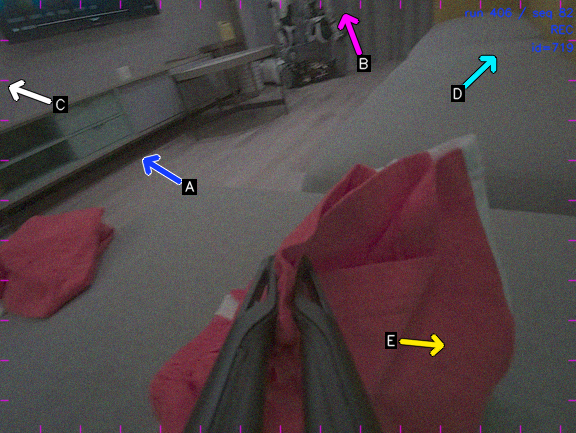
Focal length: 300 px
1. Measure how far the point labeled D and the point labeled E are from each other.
3.6ft
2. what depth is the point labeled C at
5.9ft
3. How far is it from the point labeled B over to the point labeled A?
8.8ft
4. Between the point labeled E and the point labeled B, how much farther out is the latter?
10.6ft
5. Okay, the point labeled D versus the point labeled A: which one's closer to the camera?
the point labeled D
